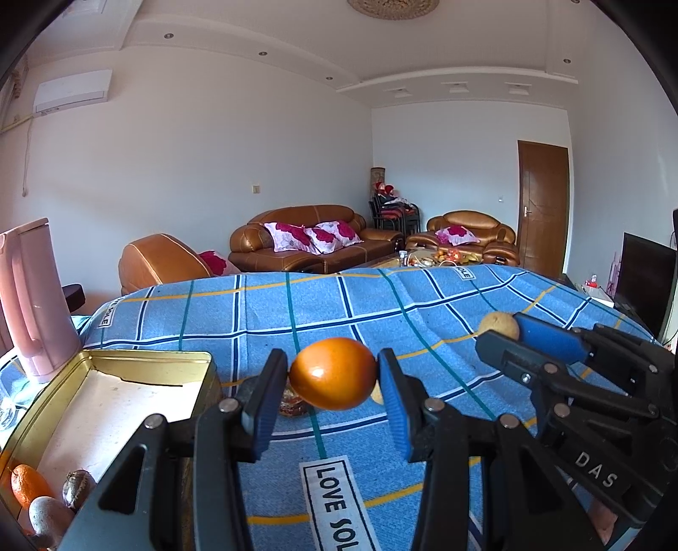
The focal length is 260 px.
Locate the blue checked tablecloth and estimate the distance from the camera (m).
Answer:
[322, 305], 0.358 m

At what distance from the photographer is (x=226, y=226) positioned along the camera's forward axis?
252.2cm

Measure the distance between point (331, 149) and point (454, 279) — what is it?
3655 millimetres

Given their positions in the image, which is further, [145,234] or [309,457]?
[145,234]

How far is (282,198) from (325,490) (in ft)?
10.370

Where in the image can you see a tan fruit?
(49, 515)

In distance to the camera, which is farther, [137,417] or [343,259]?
[343,259]

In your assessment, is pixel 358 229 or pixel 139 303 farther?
pixel 358 229

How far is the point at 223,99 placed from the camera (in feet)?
6.730

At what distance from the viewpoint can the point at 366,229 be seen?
360.9 centimetres

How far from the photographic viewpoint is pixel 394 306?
0.366 metres

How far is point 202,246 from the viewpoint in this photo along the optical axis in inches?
92.71

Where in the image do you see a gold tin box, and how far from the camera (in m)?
(127, 360), 0.215 m

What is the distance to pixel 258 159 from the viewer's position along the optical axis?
2.611m

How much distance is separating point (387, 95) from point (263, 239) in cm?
325.1

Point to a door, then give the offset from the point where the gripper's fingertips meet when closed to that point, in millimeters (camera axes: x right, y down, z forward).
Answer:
[543, 208], offset (3243, -1291, 2710)

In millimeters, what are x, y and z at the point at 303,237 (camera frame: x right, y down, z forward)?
(-275, -521, 2502)

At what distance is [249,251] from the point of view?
2.407 meters

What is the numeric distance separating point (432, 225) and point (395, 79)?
2.309m

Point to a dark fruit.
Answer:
[79, 488]

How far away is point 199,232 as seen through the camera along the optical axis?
7.541 feet

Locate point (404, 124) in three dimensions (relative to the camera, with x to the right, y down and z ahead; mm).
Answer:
(1259, -2875, 3718)

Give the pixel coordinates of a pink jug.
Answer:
(32, 297)
